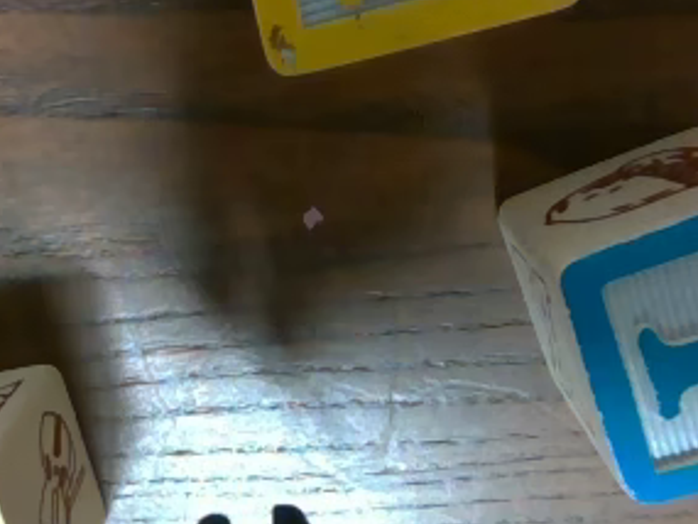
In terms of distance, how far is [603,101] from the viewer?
0.356 ft

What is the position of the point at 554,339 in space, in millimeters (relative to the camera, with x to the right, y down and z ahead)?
(24, 9, 101)

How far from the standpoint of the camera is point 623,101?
0.11m

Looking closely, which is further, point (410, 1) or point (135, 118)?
point (135, 118)

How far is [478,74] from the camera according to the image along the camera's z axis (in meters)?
0.11

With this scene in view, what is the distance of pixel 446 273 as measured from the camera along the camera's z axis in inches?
4.49

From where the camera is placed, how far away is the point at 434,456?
0.12m

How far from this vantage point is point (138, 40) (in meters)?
0.10

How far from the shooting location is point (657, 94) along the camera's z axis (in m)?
0.11

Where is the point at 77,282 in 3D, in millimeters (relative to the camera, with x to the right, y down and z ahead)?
(-40, 3, 113)

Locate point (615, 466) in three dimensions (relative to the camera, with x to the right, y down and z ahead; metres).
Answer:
(0.028, 0.022, 0.090)

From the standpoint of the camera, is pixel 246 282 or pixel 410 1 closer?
pixel 410 1

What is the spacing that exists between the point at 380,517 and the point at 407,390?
2.2cm

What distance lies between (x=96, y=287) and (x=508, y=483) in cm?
6.8

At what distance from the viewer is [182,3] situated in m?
0.10

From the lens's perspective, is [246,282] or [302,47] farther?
[246,282]

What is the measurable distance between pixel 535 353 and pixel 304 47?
6.1cm

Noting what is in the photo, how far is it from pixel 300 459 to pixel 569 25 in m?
0.07

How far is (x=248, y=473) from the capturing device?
0.400ft

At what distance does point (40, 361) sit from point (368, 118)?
0.06m

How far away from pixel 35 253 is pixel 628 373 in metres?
0.08
